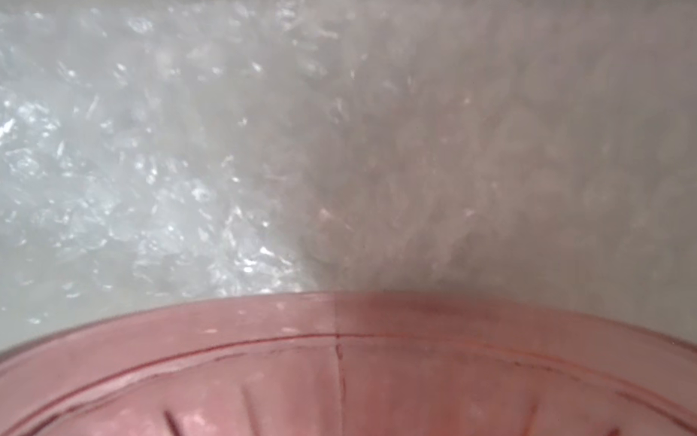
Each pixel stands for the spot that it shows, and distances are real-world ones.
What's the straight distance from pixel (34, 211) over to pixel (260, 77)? 7 cm
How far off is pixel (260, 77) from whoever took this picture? 11 cm
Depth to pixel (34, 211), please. 13 cm
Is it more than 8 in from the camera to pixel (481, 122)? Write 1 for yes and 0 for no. 0
